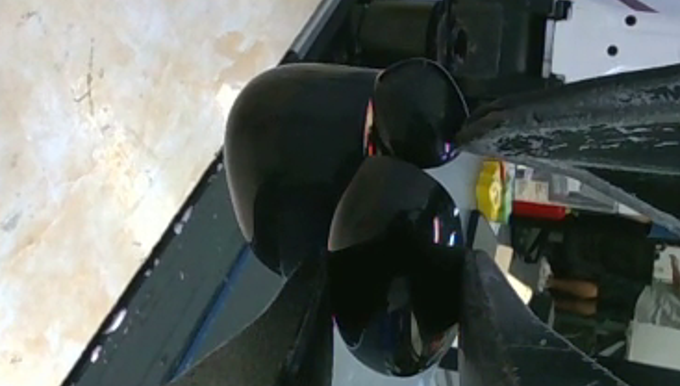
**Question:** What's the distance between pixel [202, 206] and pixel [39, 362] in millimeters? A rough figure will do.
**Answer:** 123

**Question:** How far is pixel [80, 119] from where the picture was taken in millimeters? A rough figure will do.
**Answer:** 343

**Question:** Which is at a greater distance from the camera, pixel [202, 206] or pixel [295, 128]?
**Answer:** pixel [202, 206]

